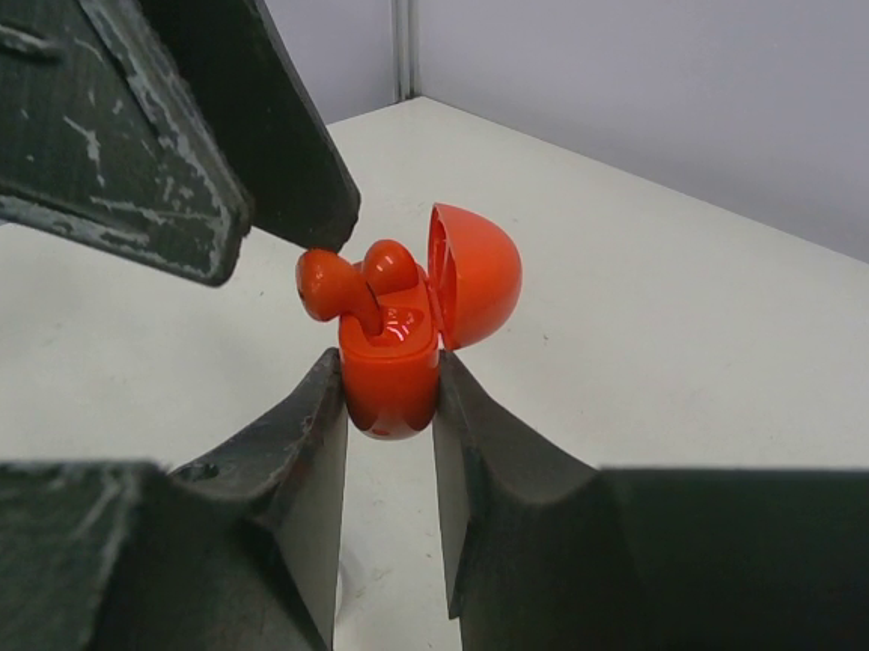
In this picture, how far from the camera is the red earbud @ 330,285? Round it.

Maybe 11 centimetres.

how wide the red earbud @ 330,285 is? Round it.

1 centimetre

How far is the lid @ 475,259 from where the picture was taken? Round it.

Estimated at 11 centimetres.

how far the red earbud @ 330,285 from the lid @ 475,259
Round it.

3 centimetres or so.

